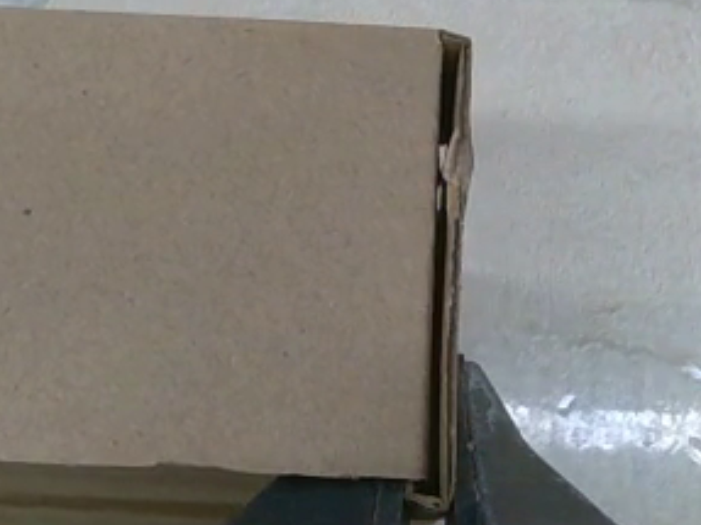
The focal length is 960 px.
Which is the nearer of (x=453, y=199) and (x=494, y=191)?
(x=453, y=199)

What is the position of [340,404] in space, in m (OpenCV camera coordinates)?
(-0.001, 0.014, 0.093)

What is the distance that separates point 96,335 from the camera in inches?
3.81

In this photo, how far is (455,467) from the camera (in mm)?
100

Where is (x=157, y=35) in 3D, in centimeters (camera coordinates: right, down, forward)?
(-2.1, -2.4, 10.6)

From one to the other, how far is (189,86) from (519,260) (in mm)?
102

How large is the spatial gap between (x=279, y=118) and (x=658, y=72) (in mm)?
125

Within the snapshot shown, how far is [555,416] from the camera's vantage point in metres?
0.181

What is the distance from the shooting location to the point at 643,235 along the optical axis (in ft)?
0.625

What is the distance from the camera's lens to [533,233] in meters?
0.192

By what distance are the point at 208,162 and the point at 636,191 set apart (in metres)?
0.118

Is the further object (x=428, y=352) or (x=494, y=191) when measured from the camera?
(x=494, y=191)

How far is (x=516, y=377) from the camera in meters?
0.184

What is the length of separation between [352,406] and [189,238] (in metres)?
0.024

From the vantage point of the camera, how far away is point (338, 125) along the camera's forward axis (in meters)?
0.102

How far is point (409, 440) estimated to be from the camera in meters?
0.092

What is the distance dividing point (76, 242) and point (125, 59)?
0.068ft

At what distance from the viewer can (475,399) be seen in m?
0.125

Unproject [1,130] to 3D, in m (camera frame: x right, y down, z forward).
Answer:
(-0.036, -0.014, 0.103)

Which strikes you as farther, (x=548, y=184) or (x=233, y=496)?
(x=548, y=184)

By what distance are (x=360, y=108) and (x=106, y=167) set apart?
0.027 metres
